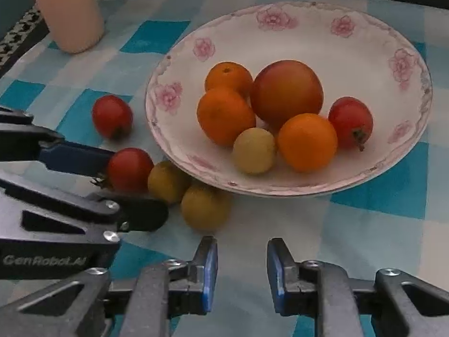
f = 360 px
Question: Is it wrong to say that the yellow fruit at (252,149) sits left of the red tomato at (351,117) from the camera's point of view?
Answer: No.

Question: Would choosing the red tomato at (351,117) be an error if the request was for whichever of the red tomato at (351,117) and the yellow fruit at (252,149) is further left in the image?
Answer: Yes.

